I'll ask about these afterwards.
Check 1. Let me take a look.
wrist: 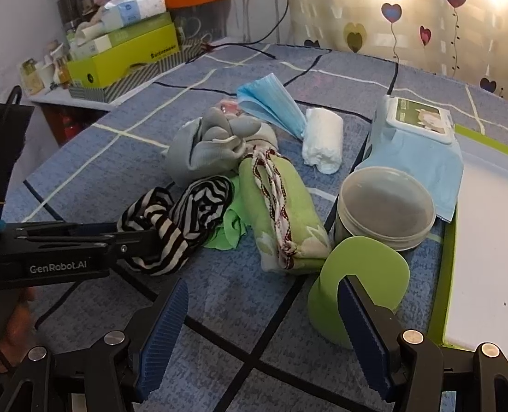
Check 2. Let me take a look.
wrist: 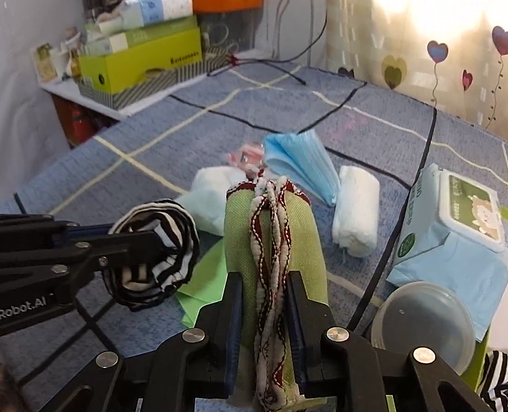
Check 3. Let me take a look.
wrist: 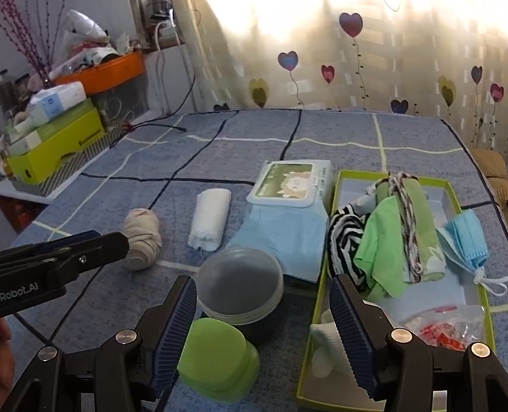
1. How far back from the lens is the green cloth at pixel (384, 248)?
22.6 cm
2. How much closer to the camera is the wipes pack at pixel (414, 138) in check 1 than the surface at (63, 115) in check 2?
68.4 cm
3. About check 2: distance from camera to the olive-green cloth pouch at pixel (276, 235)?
12.0 cm
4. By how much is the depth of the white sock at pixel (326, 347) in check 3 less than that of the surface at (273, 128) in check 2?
21.4 cm
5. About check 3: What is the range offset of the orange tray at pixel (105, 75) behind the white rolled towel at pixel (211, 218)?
32.1 cm
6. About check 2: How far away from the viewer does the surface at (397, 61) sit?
48.7 cm
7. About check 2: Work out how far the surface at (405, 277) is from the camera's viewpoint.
18.1 cm
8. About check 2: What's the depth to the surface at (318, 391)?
6.6 cm
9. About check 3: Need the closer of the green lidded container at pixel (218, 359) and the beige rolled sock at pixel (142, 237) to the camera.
the green lidded container
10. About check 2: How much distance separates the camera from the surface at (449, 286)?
16.0 cm
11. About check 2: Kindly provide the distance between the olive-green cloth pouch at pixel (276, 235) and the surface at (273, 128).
29.3 cm
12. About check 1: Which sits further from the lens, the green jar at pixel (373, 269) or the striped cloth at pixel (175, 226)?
the striped cloth
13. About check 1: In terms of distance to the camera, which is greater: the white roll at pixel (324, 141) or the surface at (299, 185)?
the white roll at pixel (324, 141)
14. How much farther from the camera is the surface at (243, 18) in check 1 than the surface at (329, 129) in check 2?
35.2 cm
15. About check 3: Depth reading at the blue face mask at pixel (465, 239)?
21.3 cm
